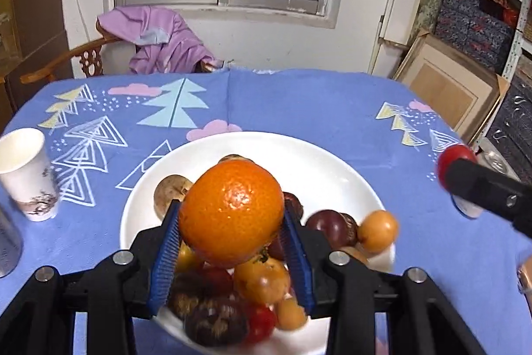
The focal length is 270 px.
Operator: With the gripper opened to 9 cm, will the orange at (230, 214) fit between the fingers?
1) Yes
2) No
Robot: 1)
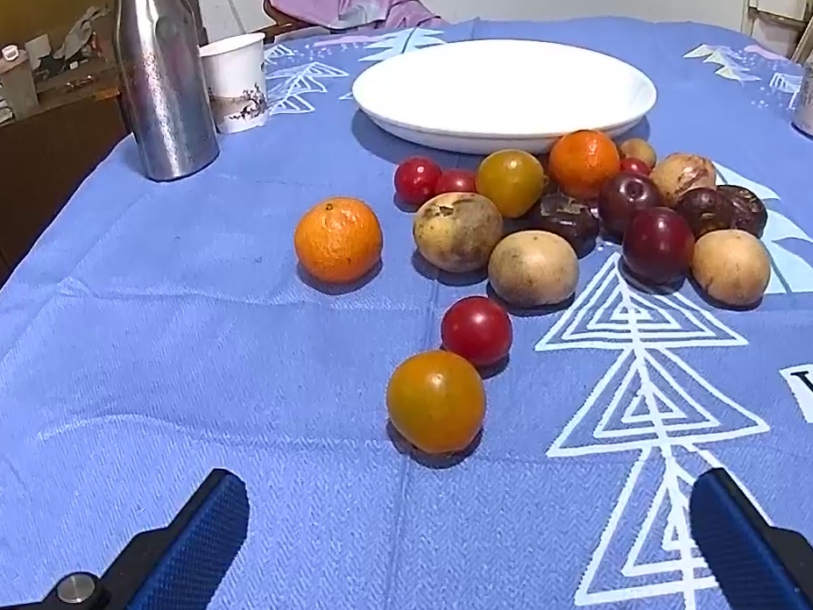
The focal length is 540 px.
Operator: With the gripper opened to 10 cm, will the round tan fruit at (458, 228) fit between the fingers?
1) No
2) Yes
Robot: 2)
